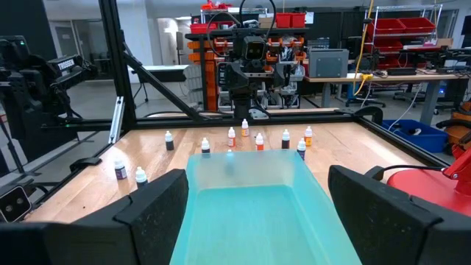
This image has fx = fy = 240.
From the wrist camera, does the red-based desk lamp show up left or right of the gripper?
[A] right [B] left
[A] right
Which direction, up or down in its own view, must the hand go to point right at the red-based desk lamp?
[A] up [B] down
[B] down
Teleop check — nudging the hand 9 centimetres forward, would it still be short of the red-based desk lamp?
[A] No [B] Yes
[B] Yes
